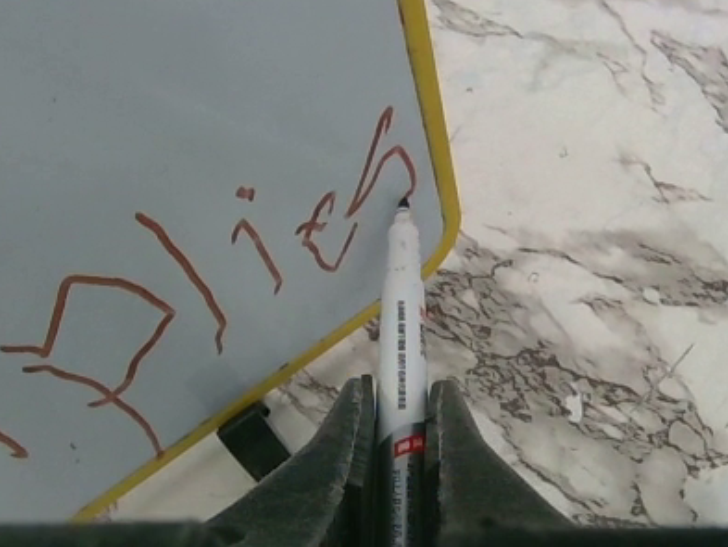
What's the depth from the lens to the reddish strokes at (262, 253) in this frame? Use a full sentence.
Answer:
Seen from the camera, the reddish strokes at (262, 253) lie at a depth of 17.3 cm.
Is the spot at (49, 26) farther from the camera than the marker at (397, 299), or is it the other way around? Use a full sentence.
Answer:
Ranking the spot at (49, 26) and the marker at (397, 299) by depth, the farther comes out as the marker at (397, 299).
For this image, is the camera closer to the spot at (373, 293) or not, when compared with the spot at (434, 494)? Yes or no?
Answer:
no
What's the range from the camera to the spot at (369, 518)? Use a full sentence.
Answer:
The depth at the spot at (369, 518) is 9.6 cm.
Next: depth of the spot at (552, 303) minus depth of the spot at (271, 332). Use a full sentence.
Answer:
The range offset of the spot at (552, 303) beyond the spot at (271, 332) is 3.9 cm.
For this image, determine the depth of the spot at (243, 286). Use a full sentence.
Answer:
Relative to the camera, the spot at (243, 286) sits at a depth of 17.7 cm.
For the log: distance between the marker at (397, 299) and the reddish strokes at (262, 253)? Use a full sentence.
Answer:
The distance of the marker at (397, 299) from the reddish strokes at (262, 253) is about 3.5 cm.
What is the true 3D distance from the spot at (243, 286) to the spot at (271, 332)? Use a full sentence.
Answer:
The spot at (271, 332) lies at a distance from the spot at (243, 286) of about 2.3 cm.
